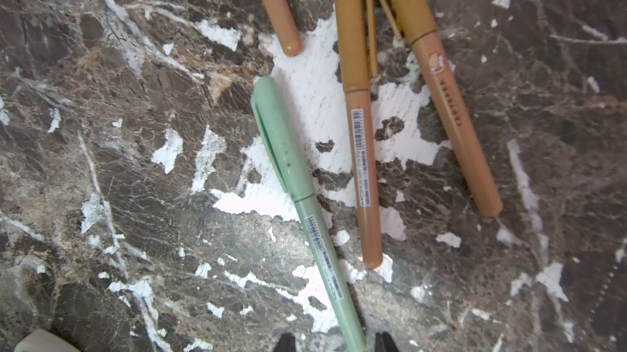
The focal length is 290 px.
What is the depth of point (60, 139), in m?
0.176
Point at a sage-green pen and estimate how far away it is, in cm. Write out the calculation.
Position in the image: (275, 126)
Edges: (257, 80), (362, 351)
Span in the image = sqrt((362 - 257)^2 + (351 - 80)^2) = 291 px
Real span ≈ 13.8 cm
Depth = focal length * real span / span in the image = 290 * 13.8 / 291 = 13.8 cm
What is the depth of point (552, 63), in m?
0.124
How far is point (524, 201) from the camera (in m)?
0.132
